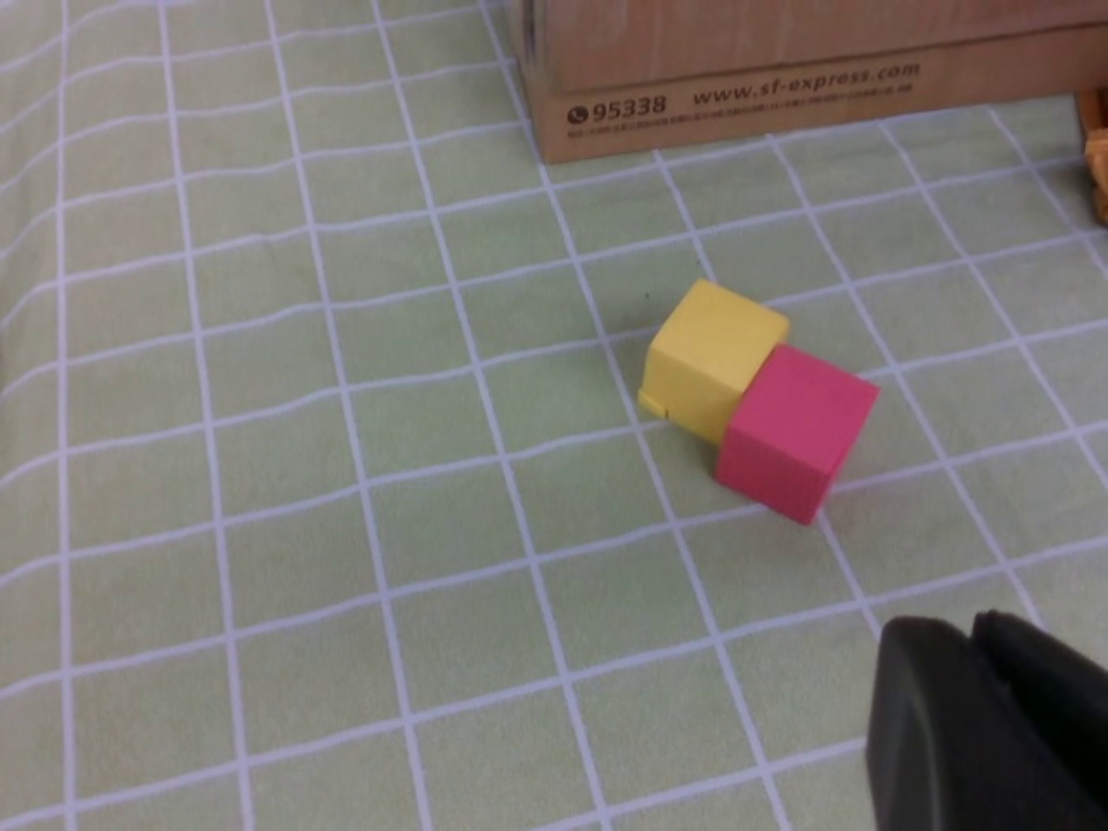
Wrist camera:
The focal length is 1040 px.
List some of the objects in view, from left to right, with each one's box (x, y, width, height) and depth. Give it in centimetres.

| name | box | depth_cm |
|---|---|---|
| brown cardboard box | [512, 0, 596, 163] | 42.9 |
| brown cardboard box | [512, 0, 596, 92] | 38.5 |
| yellow cube | [639, 279, 150, 166] | 34.1 |
| red cube | [715, 345, 164, 180] | 32.8 |

